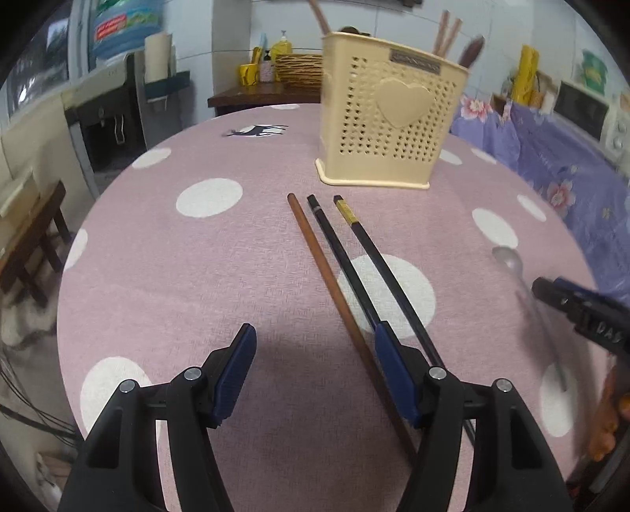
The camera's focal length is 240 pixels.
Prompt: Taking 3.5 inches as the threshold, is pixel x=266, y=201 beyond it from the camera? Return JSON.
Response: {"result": true}

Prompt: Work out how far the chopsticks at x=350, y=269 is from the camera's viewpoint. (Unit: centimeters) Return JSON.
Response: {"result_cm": 16.7}

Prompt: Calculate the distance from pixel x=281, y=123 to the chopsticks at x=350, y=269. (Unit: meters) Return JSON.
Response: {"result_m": 0.354}

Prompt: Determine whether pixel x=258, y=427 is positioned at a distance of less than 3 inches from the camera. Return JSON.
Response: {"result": false}

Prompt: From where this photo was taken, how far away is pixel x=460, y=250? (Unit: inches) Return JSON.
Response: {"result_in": 7.6}

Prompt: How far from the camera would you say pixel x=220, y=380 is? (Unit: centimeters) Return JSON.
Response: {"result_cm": 7.3}

